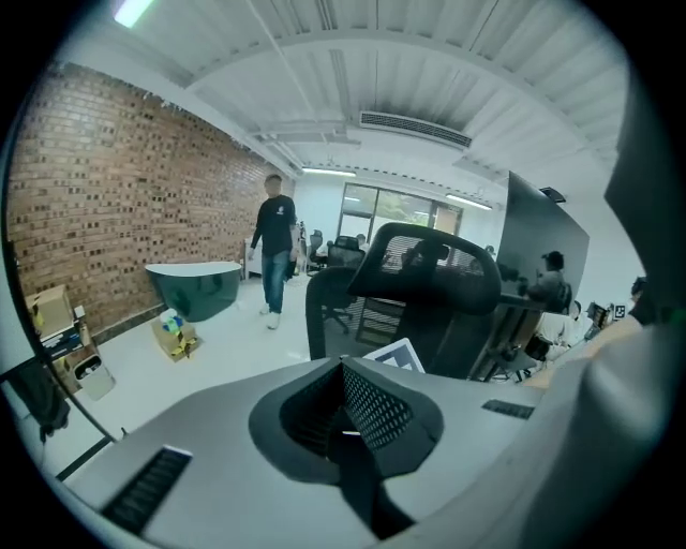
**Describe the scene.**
This is a wide fisheye view of a bright office with a brick wall on the left and a white ceiling. A person in a dark top and jeans is walking across the pale floor, near a dark green tub. A black mesh office chair stands in the middle, and other people are sitting further back and to the right.

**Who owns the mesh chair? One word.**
Unknown

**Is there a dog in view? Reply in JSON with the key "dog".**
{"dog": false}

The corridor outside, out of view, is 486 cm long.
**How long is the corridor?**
486 cm

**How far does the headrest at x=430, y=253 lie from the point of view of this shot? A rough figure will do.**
Somewhere near 0.3m.

